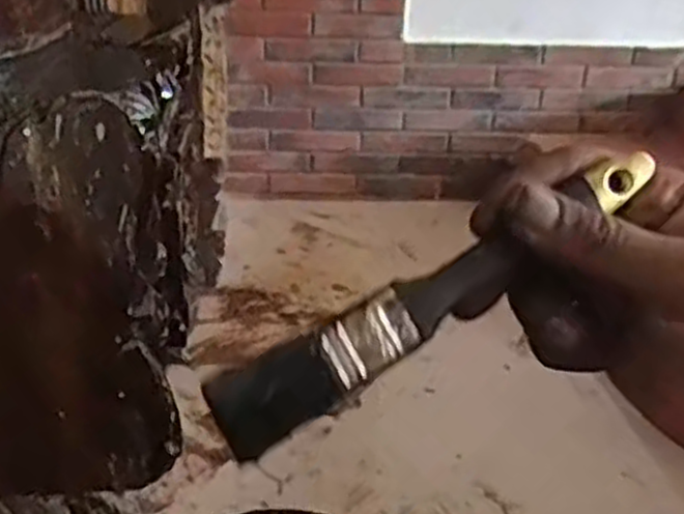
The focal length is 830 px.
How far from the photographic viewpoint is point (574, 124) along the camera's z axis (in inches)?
83.68

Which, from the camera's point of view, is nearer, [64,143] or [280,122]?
[64,143]

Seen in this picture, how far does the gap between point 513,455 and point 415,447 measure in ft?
0.481

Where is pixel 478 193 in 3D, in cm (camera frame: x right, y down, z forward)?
(34.4, -16.1, 212.8)

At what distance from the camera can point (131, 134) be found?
0.780 feet

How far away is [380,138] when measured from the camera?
6.912 ft

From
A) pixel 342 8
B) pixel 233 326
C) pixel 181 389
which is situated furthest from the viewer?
pixel 342 8

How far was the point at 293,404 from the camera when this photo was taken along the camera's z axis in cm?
27.2

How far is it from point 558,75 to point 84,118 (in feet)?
6.522

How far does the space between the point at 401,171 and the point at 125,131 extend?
1927 millimetres

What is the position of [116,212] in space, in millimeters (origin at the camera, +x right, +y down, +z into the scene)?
(-67, -13, 245)

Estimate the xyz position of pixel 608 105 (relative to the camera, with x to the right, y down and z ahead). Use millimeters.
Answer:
(664, -378, 2111)

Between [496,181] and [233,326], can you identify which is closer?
[233,326]

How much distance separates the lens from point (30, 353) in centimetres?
25.8

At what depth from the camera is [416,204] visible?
7.000 ft

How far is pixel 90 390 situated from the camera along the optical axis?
26.6 centimetres

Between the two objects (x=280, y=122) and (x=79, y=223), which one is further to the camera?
(x=280, y=122)

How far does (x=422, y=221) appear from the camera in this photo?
206.5 centimetres

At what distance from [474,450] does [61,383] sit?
1025mm

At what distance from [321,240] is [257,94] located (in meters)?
0.430

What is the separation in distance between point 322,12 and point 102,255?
185.0cm

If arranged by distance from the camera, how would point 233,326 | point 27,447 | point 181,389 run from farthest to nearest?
point 233,326, point 181,389, point 27,447

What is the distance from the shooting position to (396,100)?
2.112 metres
